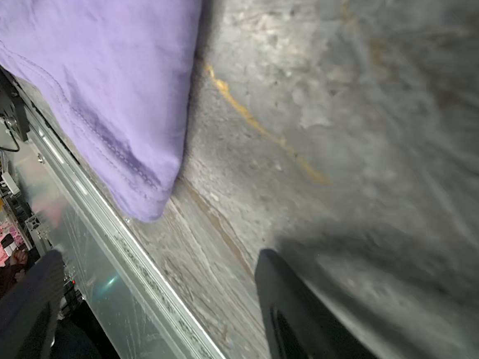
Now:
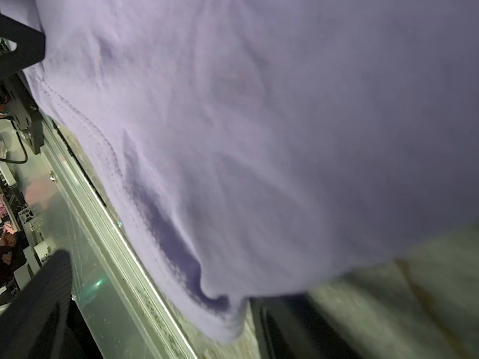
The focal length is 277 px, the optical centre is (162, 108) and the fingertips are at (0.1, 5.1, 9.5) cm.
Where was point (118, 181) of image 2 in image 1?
[66, 108]
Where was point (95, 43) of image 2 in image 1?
out of view
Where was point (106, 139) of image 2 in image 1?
[54, 79]
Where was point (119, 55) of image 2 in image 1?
out of view
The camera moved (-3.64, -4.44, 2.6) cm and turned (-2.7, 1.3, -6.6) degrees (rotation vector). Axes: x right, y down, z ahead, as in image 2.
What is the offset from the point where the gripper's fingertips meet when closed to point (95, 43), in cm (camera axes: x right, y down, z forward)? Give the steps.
In image 1: out of view, so can't triangulate
Depth by eye ≈ 9.9 cm
Right of the camera = (x - centre x) * depth / focal length = (95 - 162) * 9.9 / 277 = -2.4 cm
Down from the camera = (y - centre y) * depth / focal length = (43 - 108) * 9.9 / 277 = -2.3 cm
Offset = (right, down, depth) - fingertips = (-2.4, -2.3, 9.9) - (0.1, 5.1, 9.5) = (-2.5, -7.4, 0.4) cm
Between the fingers? no
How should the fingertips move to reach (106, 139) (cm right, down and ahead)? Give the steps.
In image 1: (54, 79)
Lens distortion: small
With the camera's turn undone = (54, 79) rotated by (2.7, -1.3, 6.6) degrees = (51, 53)
Disparity in y = 53 - 139 = -86 px
Pixels from centre = 53 - 108 = -55 px
Depth = (focal length * move down - pixels from centre * move ahead) / disparity = (277 * (-4.44) - (-55) * 2.6) / (-86) = (-1229.88 - (-143)) / (-86) = -1086.88 / (-86) = 12.6 cm
Right of the camera = (x - centre x) * depth / focal length = (106 - 162) * 12.6 / 277 = -2.5 cm
Down from the camera = (y - centre y) * depth / focal length = (139 - 108) * 12.6 / 277 = 1.4 cm
Offset = (right, down, depth) - fingertips = (-2.5, 1.4, 12.6) - (0.1, 5.1, 9.5) = (-2.6, -3.7, 3.1) cm
Between the fingers? no
